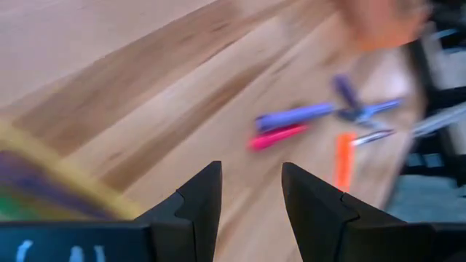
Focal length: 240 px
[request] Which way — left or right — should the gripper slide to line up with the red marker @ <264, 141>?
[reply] right
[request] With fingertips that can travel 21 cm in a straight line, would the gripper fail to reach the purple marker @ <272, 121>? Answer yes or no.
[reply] no
